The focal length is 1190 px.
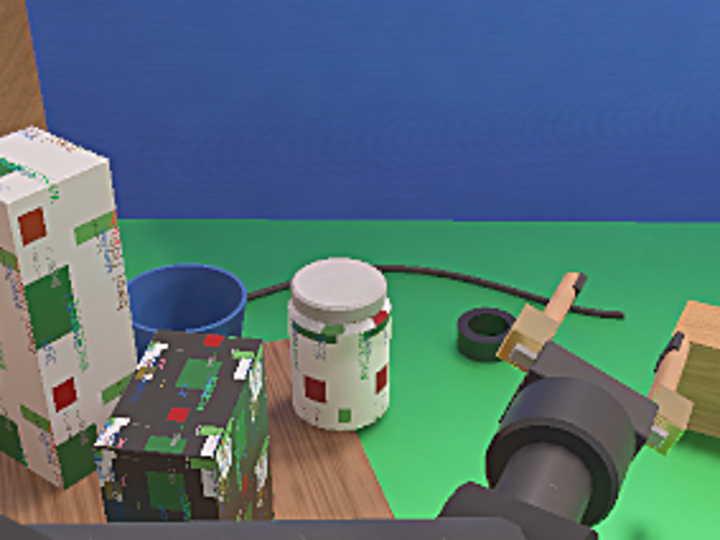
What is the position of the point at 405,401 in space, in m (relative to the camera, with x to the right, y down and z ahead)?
(0.034, 0.097, 0.882)

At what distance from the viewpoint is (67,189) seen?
72.0cm

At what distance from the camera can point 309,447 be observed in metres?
0.837

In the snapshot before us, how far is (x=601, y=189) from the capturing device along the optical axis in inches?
48.33

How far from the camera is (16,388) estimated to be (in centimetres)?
78.1

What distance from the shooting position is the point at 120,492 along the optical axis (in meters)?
0.600

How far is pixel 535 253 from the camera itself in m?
1.061

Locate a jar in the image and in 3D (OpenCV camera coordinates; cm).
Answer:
(339, 345), at (-1.3, 5.1, 80.5)

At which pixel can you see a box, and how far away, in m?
(41, 294), 0.731 m

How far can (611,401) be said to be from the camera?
1.988 feet

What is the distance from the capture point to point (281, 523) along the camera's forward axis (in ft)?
1.273
